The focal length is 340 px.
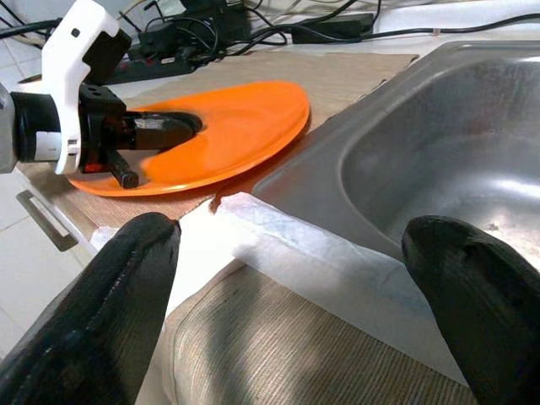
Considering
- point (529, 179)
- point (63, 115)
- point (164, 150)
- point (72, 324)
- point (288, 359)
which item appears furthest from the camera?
point (529, 179)

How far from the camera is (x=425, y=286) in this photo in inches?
3.51

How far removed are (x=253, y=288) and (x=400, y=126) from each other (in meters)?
0.247

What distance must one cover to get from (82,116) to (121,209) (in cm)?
7.3

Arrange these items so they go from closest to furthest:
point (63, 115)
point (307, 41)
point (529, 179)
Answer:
1. point (63, 115)
2. point (529, 179)
3. point (307, 41)

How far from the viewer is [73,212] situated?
9.32 inches

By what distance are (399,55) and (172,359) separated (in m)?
0.441

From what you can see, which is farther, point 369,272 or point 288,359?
point 369,272

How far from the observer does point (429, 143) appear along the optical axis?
38.0 cm

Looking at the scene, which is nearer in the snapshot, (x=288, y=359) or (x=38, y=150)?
(x=288, y=359)

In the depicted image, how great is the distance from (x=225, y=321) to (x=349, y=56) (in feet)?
1.411

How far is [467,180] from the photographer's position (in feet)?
1.391

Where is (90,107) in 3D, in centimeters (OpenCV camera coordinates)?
(-12.2, -6.2, 23.6)

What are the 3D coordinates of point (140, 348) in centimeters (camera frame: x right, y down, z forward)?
(-2.7, 3.2, 7.2)

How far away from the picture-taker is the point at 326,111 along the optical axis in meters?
0.325

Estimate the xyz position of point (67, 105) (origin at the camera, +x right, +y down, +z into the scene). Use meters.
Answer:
(-0.133, -0.060, 0.227)

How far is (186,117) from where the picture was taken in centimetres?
31.3

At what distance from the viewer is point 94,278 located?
0.064 m

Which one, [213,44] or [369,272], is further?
[213,44]

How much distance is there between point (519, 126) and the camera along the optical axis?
38.8 cm

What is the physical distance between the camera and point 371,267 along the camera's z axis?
0.148m

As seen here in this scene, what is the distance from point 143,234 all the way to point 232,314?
73 millimetres

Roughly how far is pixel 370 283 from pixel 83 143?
8.45 inches
